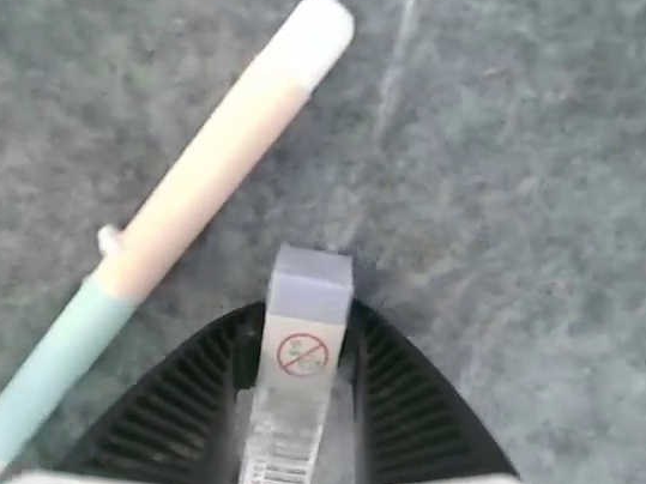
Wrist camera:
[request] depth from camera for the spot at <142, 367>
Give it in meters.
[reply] 0.133 m.
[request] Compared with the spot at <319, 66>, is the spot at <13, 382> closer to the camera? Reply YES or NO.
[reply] NO.
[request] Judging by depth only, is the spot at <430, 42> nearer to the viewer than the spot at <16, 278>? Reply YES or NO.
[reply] YES.
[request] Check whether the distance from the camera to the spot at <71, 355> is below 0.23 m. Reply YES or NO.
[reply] YES.
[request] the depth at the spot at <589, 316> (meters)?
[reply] 0.118 m.
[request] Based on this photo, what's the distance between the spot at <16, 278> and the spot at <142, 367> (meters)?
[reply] 0.036 m.
